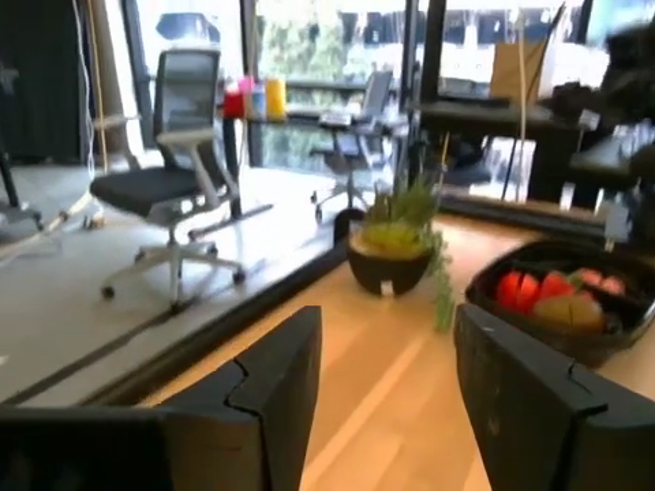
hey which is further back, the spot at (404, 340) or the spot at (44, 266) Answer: The spot at (44, 266)
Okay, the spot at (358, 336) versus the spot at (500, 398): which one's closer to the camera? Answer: The spot at (500, 398)
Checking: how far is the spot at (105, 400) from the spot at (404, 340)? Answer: 257 mm
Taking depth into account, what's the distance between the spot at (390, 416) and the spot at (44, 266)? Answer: 2592 mm
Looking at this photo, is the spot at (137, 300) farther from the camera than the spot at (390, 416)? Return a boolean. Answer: True
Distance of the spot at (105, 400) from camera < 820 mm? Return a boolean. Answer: True
